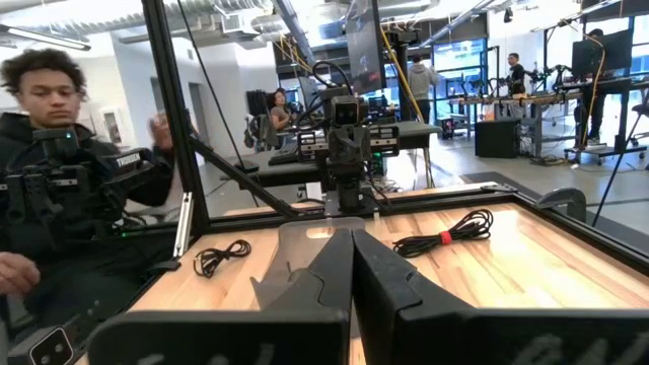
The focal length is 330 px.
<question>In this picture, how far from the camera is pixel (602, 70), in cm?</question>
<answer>around 346.2 cm</answer>
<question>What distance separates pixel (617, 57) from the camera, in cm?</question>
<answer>around 337.6 cm</answer>
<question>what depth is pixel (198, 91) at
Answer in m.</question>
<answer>around 4.294 m</answer>
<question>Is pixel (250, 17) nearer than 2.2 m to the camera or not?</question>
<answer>no</answer>
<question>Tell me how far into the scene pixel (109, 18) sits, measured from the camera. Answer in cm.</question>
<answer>around 359.4 cm</answer>
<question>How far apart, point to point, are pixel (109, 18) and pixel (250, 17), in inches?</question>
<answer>around 61.5 in</answer>
